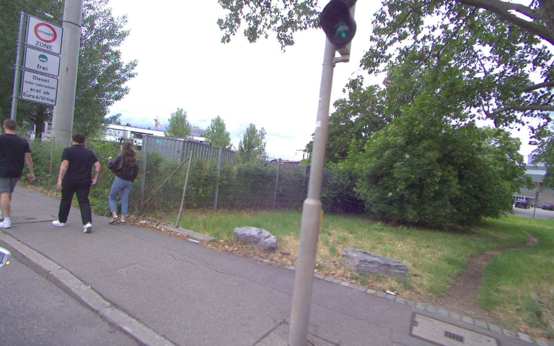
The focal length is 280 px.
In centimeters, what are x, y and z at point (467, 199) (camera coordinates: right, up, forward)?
(718, -68, 1080)

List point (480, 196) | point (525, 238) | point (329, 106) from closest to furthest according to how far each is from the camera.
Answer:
point (329, 106) < point (480, 196) < point (525, 238)

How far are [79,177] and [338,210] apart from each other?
10386 mm

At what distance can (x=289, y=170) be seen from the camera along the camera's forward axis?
13150 mm

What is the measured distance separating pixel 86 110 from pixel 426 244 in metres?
16.2

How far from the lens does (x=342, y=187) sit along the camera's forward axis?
12.9 metres

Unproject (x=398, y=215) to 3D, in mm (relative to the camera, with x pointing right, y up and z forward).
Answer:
(4539, -1276, 10783)

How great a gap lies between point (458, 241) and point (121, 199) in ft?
30.2

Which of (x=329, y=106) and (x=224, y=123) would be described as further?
(x=224, y=123)

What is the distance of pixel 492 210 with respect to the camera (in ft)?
35.3

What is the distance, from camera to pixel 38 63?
238 inches

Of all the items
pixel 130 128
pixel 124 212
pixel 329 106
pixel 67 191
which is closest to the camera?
pixel 329 106

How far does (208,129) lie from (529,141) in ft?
157

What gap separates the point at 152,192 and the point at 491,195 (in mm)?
11970

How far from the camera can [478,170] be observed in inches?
442

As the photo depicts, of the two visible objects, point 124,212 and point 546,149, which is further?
point 546,149

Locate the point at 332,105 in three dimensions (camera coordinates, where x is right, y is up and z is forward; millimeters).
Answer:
(447, 597, 2328)

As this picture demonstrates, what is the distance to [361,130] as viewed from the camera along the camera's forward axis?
32.4 metres

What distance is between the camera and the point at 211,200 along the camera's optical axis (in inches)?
365

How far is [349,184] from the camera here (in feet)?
43.1

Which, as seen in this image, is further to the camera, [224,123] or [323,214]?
[224,123]

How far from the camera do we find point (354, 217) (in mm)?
13097

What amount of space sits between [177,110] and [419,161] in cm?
4667
